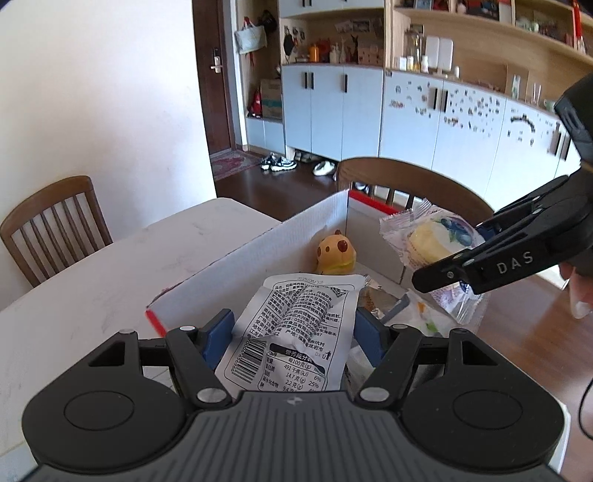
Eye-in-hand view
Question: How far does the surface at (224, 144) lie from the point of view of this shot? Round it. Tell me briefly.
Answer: Close to 3.0 metres.

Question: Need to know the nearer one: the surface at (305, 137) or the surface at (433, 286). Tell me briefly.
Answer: the surface at (433, 286)

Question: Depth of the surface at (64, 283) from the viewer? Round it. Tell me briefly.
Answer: It's about 0.4 metres away.

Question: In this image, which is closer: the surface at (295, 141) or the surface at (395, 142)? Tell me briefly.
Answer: That would be the surface at (395, 142).

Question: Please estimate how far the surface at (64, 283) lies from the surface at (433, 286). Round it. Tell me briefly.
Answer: About 0.5 metres.

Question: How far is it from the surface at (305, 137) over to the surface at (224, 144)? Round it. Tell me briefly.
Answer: Approximately 1.1 metres.

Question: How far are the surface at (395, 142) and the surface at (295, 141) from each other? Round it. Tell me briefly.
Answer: Close to 1.0 metres.

